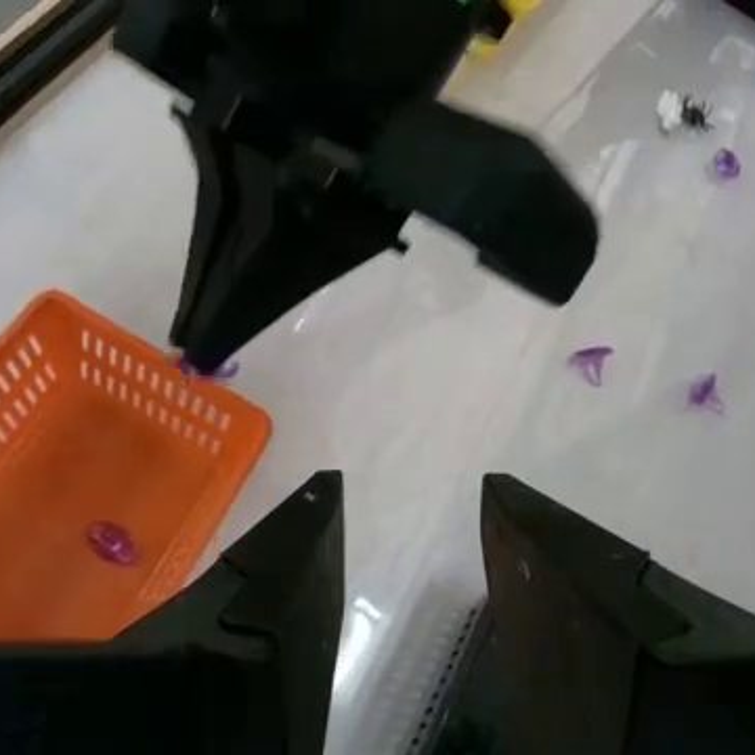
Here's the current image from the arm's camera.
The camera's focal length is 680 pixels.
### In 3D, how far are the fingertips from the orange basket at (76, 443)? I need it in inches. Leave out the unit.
9.8

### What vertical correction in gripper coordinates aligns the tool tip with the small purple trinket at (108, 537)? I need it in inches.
4.4 down

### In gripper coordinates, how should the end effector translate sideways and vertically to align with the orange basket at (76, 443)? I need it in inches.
5.5 left, 3.1 down

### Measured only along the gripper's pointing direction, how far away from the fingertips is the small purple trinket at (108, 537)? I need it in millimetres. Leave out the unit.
164

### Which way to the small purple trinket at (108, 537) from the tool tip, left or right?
left

